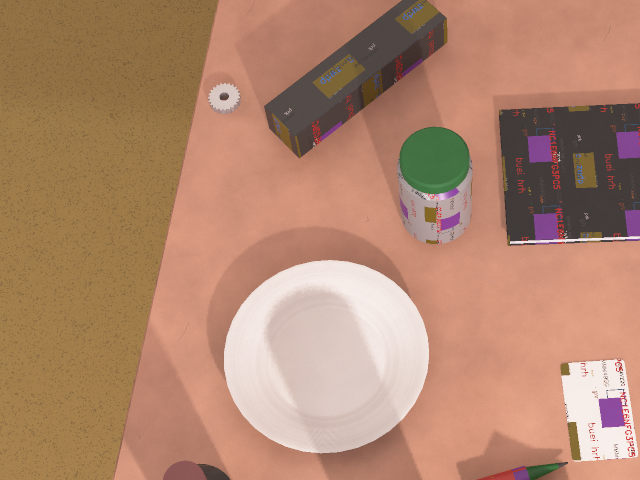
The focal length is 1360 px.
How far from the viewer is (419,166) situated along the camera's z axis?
3.704 feet

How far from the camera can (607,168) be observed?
1224 millimetres

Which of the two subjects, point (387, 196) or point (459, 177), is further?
point (387, 196)

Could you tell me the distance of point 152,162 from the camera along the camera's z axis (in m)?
2.154

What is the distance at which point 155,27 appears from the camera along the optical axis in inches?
89.29

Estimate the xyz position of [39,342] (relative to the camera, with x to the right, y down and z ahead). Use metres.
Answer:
(-0.419, 0.153, 2.035)

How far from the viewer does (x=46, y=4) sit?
230.9cm

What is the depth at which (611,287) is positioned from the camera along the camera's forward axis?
46.63 inches

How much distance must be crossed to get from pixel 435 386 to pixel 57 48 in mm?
1308

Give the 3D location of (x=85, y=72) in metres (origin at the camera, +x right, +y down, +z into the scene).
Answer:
(-0.386, -0.276, 2.241)

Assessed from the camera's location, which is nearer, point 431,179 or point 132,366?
point 431,179

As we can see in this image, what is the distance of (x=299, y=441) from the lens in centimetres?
112.9

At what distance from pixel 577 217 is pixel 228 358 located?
33.2cm

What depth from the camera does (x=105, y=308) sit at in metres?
2.050

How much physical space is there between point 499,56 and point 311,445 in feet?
1.394

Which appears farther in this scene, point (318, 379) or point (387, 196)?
point (387, 196)

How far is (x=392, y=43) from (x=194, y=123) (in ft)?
0.664
